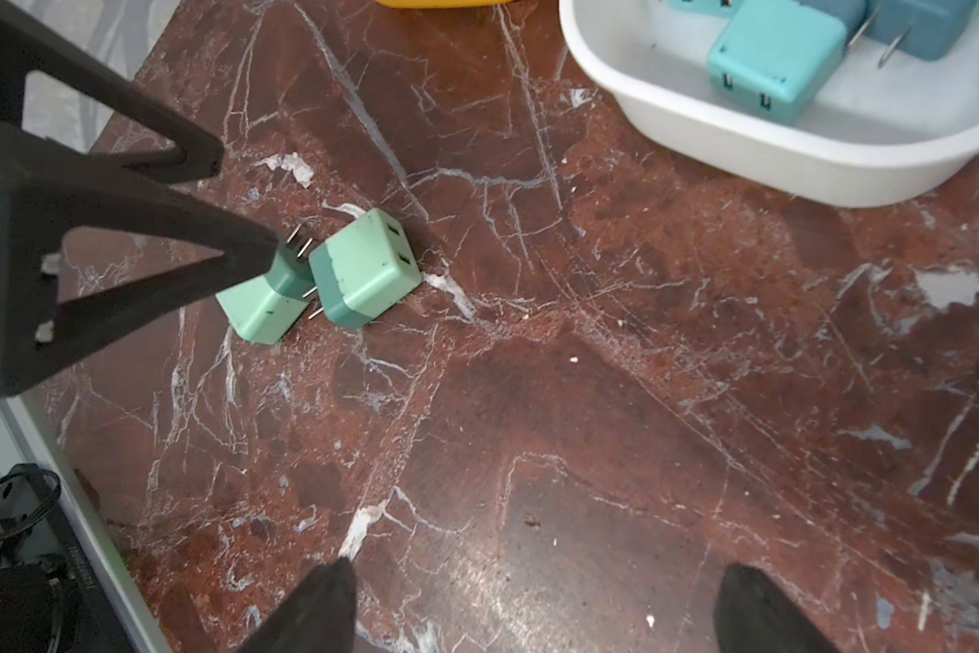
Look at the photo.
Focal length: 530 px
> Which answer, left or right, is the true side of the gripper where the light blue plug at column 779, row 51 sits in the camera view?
Right
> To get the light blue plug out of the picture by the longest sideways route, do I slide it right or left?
Left
